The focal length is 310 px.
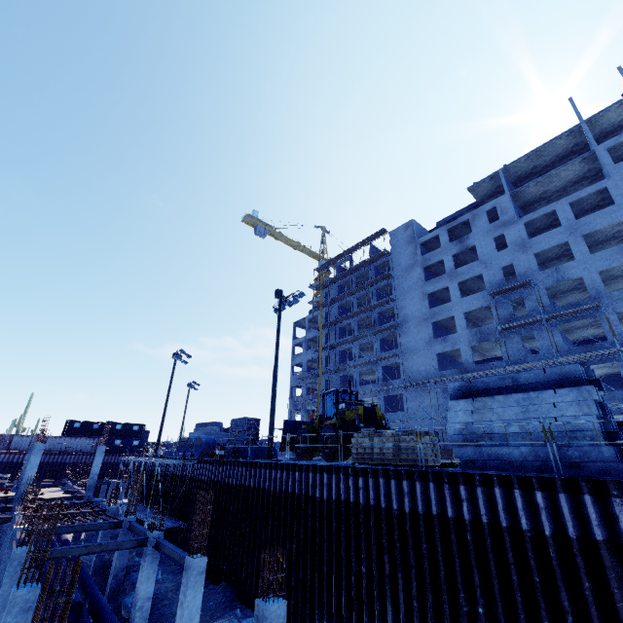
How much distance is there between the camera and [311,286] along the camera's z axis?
3103 inches

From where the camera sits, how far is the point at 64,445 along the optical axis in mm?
49031

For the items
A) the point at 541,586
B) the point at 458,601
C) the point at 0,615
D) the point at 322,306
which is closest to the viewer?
the point at 541,586

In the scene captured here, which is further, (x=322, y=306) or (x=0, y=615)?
(x=322, y=306)

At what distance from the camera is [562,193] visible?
3562cm

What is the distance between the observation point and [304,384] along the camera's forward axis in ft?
176

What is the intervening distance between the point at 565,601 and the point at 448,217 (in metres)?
51.7

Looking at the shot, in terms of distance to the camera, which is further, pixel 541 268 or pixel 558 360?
pixel 541 268

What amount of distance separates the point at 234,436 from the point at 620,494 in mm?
20039

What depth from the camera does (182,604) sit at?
1110 cm

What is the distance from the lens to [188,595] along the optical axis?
11086mm

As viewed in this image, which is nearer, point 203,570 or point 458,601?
point 458,601

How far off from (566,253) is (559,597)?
1391 inches

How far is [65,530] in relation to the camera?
16797mm

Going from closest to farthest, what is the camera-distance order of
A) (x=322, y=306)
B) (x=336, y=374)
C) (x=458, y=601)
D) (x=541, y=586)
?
(x=541, y=586), (x=458, y=601), (x=336, y=374), (x=322, y=306)

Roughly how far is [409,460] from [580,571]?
5.46m

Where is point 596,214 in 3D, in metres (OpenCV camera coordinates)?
(26.48, -9.01, 28.97)

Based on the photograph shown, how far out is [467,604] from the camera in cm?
854

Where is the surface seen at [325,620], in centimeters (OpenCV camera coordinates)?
(52, 1147, 1156)

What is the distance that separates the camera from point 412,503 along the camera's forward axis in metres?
10.5

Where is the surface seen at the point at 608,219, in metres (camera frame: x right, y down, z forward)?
(26.85, -8.31, 28.12)

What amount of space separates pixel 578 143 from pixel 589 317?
21044 mm

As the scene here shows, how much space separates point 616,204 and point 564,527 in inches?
1300
